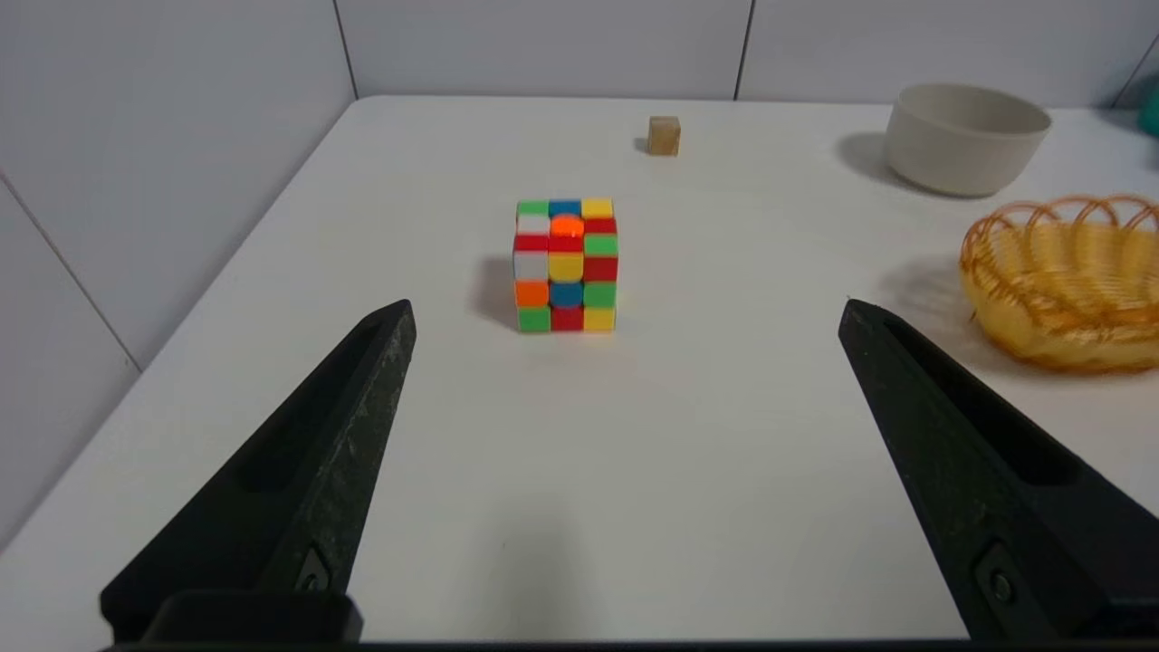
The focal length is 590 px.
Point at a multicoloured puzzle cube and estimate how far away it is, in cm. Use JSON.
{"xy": [565, 256], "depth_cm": 30.3}
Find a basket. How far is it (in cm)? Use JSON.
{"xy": [1060, 256], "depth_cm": 36.2}
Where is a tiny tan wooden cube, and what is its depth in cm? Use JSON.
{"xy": [662, 123], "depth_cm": 50.0}
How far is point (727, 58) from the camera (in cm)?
59.1
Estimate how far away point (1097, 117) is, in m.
0.59
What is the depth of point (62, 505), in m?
0.25
